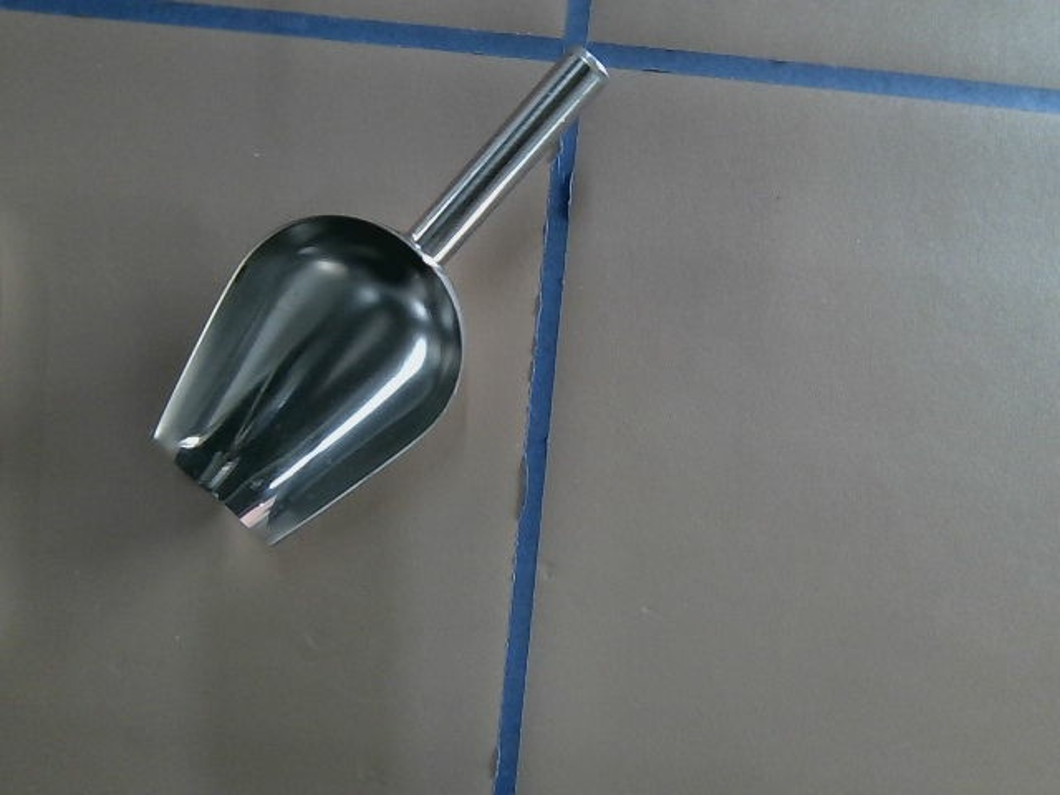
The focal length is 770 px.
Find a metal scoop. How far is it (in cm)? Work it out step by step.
Pixel: (322, 368)
Opposite edges: (197, 482), (605, 74)
Span in the image = √((605 - 197)² + (482 - 74)²) = 577 px
Physical span ≈ 23.3 cm
Depth = focal length × physical span / span in the image = 770 × 23.3 / 577 = 31.1 cm
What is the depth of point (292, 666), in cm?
34.8
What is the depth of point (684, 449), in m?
0.344
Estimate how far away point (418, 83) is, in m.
0.330
